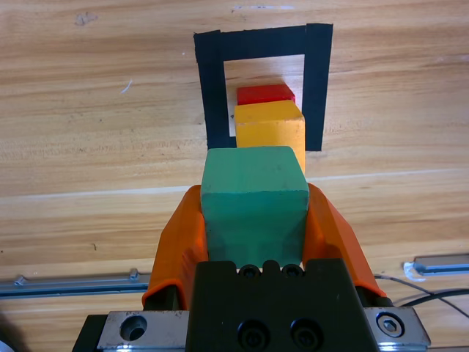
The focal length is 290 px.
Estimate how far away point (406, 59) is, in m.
0.222
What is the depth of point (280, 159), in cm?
12.5
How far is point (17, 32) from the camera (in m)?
0.209
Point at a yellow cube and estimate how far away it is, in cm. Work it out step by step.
Location: (274, 122)
Edges: (236, 136), (305, 136)
Span in pixels = 305 - 236 = 69 px
Actual span ≈ 4.0 cm
Depth = focal length * actual span / span in pixels = 290 * 4.0 / 69 = 16.8 cm
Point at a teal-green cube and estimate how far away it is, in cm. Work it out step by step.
Location: (254, 193)
Edges: (202, 208), (308, 205)
Span in pixels = sqrt((308 - 202)^2 + (208 - 205)^2) = 106 px
Actual span ≈ 4.0 cm
Depth = focal length * actual span / span in pixels = 290 * 4.0 / 106 = 10.9 cm
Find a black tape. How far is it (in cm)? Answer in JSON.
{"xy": [217, 47], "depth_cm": 21.6}
